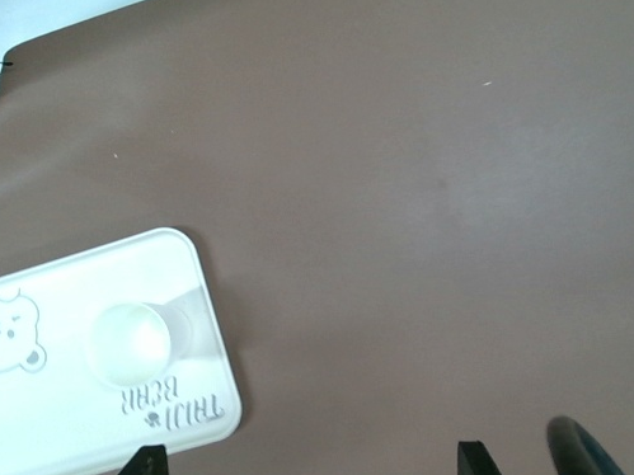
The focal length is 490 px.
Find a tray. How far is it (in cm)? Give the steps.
Location: (12, 447)
Edge pixels: (48, 263), (109, 470)
Span in pixels = √((109 - 48)² + (470 - 263)²) = 216 px
Real span ≈ 22.5 cm
Depth = focal length × real span / span in pixels = 490 × 22.5 / 216 = 51.0 cm
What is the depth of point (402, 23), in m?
0.488
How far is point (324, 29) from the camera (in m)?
0.493
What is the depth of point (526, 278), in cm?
48.1
